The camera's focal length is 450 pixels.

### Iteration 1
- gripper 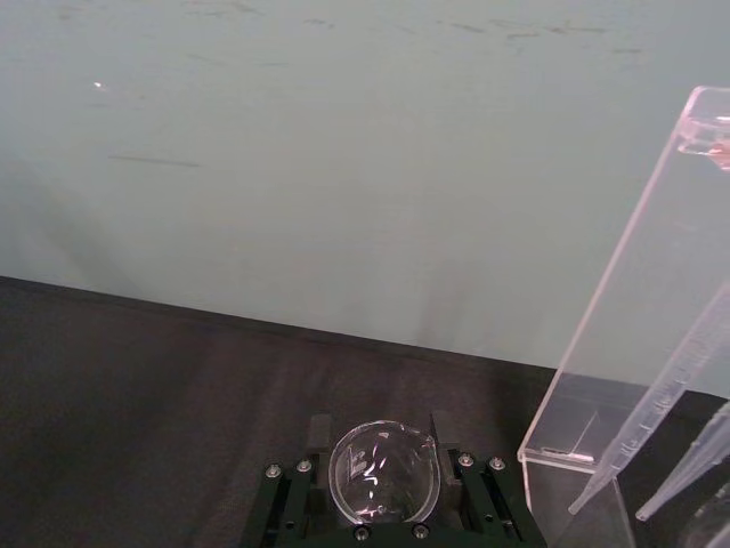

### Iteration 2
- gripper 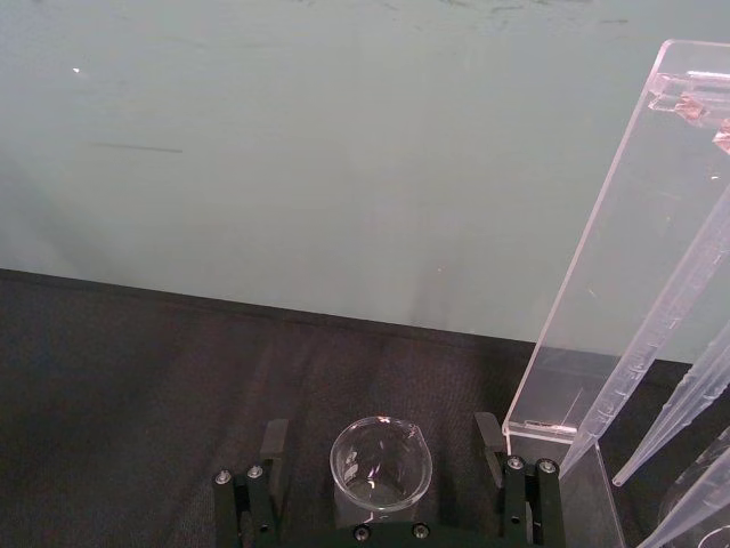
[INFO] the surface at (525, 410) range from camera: 22.9 cm
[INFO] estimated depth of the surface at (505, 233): 54.8 cm
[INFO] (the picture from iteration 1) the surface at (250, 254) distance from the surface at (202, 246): 7.1 cm
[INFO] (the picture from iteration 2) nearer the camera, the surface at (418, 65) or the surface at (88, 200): the surface at (418, 65)
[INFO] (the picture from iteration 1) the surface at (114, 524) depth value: 20.1 cm
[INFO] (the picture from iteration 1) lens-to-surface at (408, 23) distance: 41.8 cm
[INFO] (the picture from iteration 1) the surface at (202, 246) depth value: 63.5 cm
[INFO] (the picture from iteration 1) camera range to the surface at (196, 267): 66.2 cm
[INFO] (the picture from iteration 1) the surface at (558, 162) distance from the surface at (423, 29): 19.4 cm
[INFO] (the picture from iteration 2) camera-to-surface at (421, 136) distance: 48.6 cm
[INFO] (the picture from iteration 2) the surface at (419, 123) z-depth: 47.7 cm
